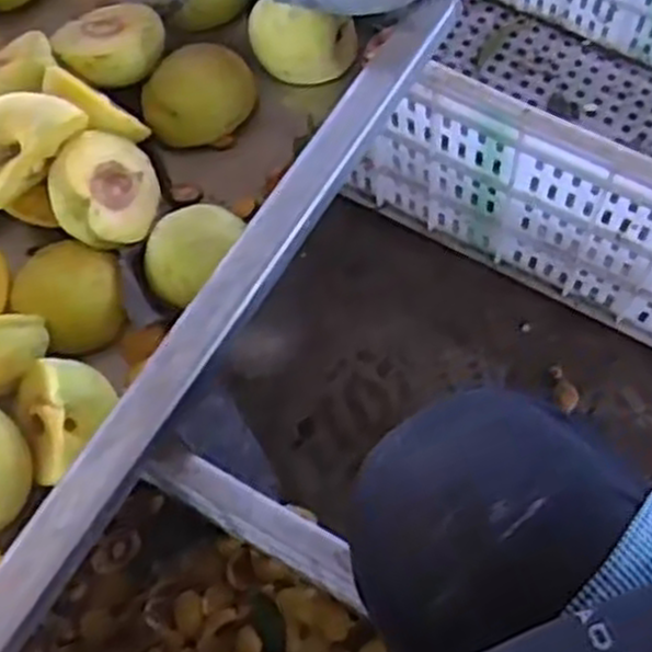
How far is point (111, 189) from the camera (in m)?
0.418
